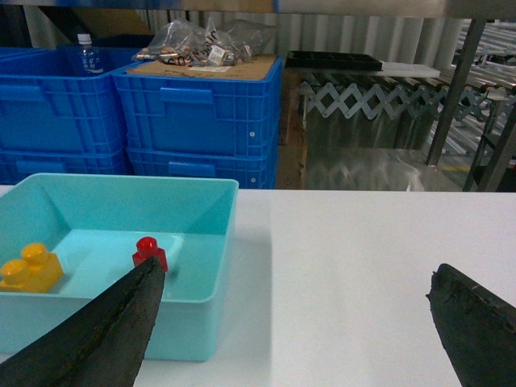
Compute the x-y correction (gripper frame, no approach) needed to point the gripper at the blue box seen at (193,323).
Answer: Shift 75 millimeters left and 180 millimeters down.
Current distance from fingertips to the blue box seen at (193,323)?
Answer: My estimate: 232 millimeters.
